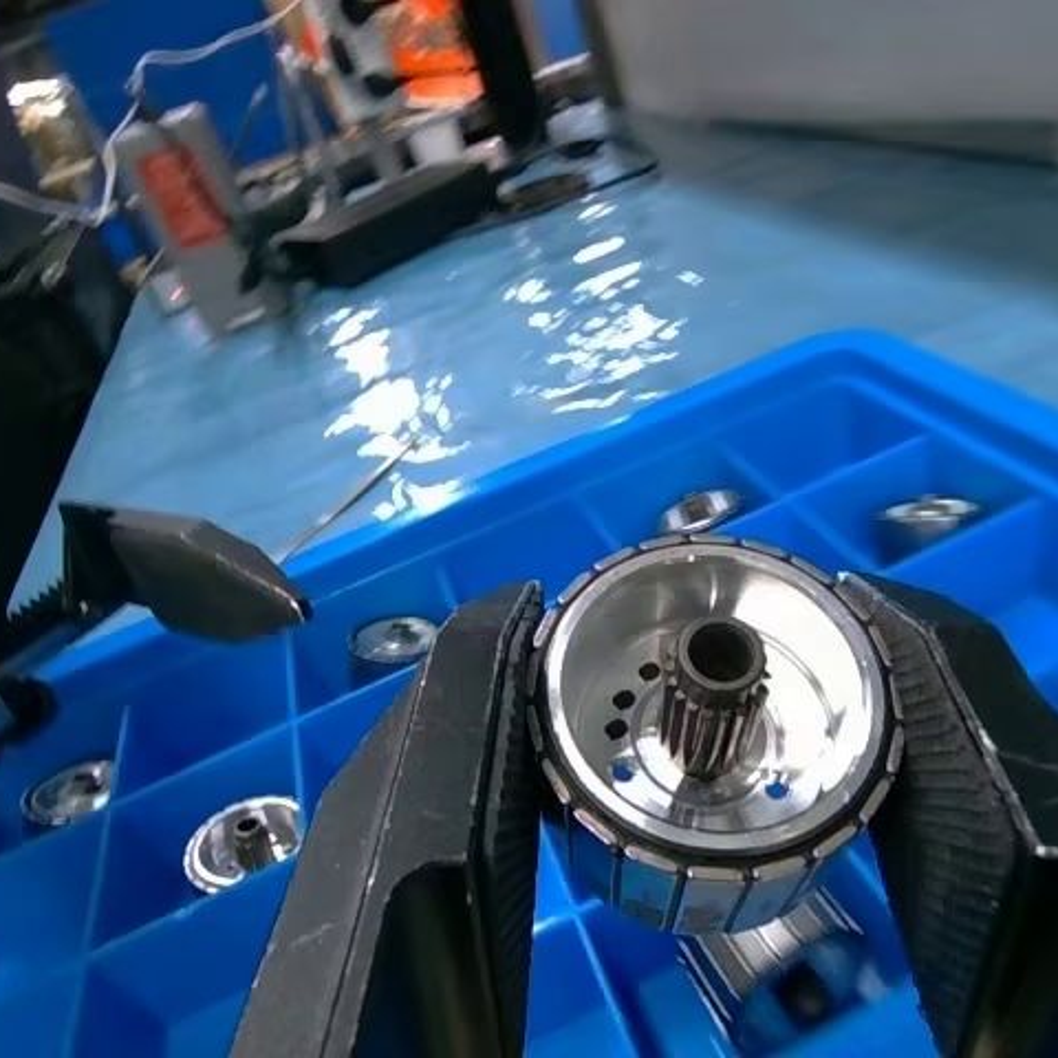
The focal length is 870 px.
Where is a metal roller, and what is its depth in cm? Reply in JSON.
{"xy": [715, 726], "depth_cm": 7.6}
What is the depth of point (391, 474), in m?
0.432
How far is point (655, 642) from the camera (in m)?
0.088
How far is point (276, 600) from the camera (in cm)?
16.8
